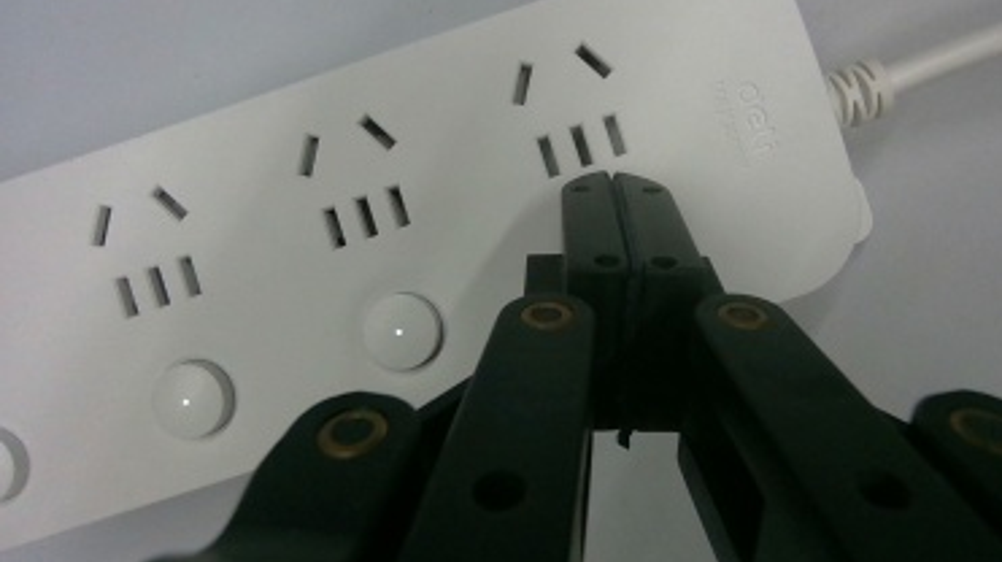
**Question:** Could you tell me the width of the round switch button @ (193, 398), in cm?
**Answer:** around 1.6 centimetres

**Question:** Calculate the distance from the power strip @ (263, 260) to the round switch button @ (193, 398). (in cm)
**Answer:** around 2.9 centimetres

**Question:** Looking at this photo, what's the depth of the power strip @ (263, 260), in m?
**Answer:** around 0.110 metres

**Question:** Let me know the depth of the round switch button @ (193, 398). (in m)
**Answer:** around 0.109 metres

